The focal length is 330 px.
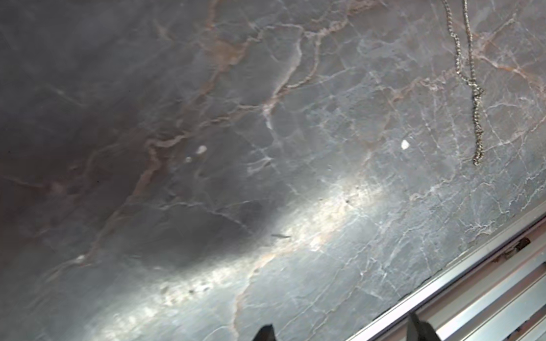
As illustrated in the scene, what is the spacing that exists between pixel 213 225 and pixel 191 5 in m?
0.087

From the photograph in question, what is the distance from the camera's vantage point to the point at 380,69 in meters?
0.160

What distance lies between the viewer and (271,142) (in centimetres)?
15.5

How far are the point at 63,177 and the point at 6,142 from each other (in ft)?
0.065

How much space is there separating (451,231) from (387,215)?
4.7cm

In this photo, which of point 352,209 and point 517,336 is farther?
point 517,336

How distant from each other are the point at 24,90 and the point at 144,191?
5.1 cm

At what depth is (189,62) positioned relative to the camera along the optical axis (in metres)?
0.145

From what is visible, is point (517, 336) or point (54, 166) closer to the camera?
point (54, 166)

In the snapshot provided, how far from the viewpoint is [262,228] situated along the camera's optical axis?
160 mm

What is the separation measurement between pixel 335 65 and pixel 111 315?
0.138 metres

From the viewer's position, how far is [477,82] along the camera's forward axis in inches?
6.74

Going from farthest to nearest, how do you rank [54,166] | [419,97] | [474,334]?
[474,334] > [419,97] > [54,166]

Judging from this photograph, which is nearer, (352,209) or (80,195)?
(80,195)

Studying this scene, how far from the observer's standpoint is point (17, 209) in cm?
14.3

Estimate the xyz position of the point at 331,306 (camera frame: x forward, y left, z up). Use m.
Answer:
(0.173, -0.032, -0.066)

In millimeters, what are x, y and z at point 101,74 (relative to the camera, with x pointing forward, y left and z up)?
(141, 62, 35)

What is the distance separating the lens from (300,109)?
15.5cm

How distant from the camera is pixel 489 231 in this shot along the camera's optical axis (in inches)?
7.41

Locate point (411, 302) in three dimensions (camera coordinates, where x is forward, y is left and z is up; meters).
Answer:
(0.187, -0.083, -0.073)

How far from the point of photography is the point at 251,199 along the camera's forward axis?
0.516 feet

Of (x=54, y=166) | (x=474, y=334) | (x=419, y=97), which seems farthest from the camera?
(x=474, y=334)

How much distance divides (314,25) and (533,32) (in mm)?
144
